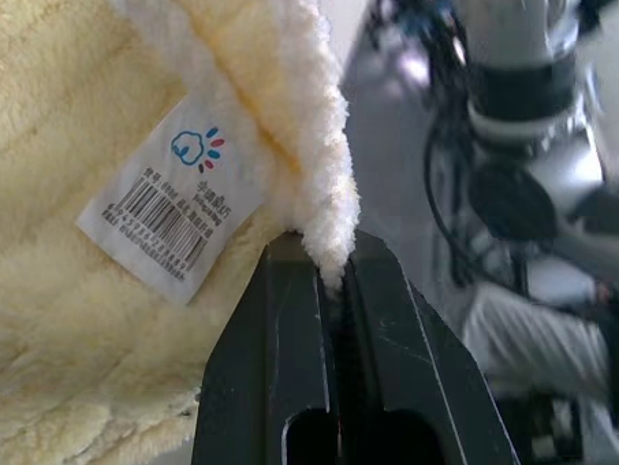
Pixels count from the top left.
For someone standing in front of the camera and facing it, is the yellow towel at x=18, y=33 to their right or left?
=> right
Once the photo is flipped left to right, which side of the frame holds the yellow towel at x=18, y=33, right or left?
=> right
